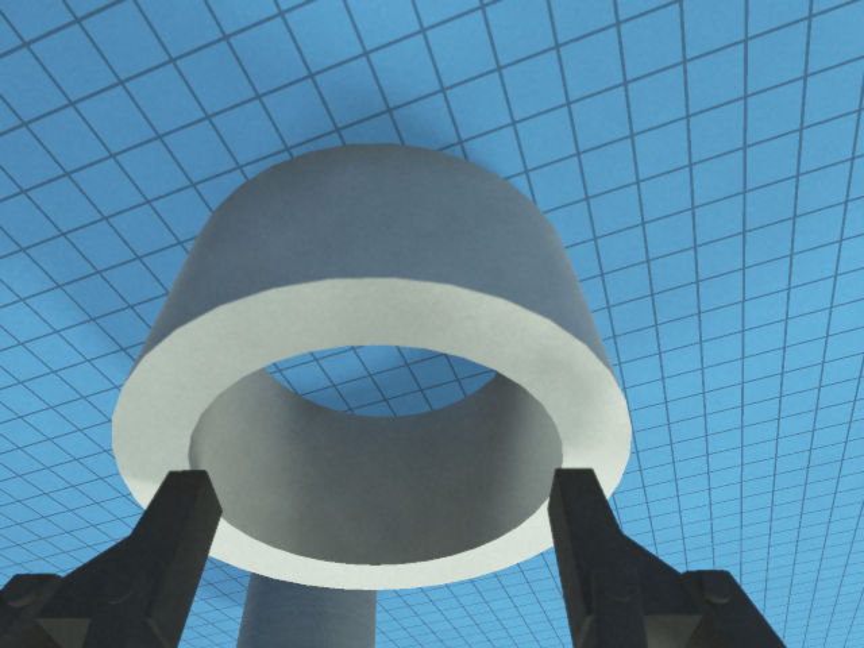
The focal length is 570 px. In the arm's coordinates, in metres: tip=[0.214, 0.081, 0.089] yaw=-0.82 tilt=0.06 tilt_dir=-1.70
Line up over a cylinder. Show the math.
Cylinder: at (305, 616)
Going straight down, the gripper lands at: (387, 314)
Gap right in the image ≈ -0.037 m
Gap up in the image ≈ -0.124 m
Image right, in the arm's axes = (cos(yaw), sin(yaw)) = (cos(-0.82), sin(-0.82)) = (0.682, -0.731)
Image up, in the arm's axes = (-sin(yaw), cos(yaw)) = (0.731, 0.682)
Move = gap right · image right + gap up · image up = -0.037 · (0.682, -0.731) + (-0.124) · (0.731, 0.682) = (-0.116, -0.058) m
Goal = tip + move = (0.214, 0.081) + (-0.116, -0.058) = (0.098, 0.023) m
Length of the move = √((-0.116)² + (-0.058)²) = 0.130 m
Lined up to begin with (within 0.02 m)? 0.130 ≥ 0.02, so no
